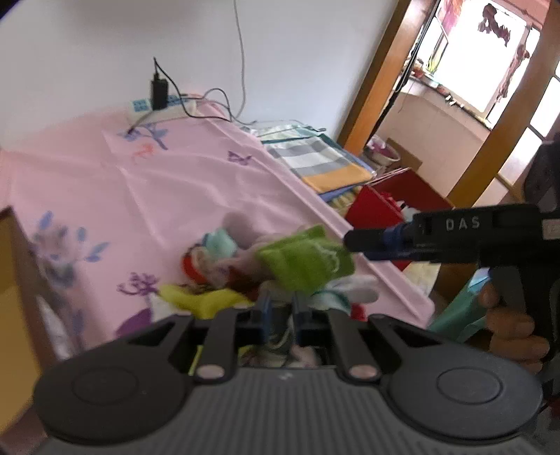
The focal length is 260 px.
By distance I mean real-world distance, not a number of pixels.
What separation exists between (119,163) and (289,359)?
41.2 cm

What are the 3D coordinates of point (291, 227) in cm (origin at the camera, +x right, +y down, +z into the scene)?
(0.7, -0.7, 39.2)

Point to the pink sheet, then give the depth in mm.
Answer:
(157, 182), 377 mm

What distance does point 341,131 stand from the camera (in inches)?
54.75

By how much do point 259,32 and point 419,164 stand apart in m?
1.998

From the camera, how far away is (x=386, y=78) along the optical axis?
1175 mm

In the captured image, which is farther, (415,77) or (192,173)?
(415,77)

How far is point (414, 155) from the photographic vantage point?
2135mm

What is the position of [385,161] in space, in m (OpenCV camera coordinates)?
(0.718, -0.521, 1.767)

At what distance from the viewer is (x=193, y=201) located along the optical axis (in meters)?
0.371

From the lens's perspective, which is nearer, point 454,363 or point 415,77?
point 454,363

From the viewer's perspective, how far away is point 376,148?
5.984ft

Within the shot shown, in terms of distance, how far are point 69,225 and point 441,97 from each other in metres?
2.450

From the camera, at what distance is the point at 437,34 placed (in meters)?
1.276

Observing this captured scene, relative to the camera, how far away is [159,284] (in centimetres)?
27.0

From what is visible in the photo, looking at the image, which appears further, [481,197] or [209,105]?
[481,197]

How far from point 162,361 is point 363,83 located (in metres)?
1.449

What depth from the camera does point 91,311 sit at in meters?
0.219
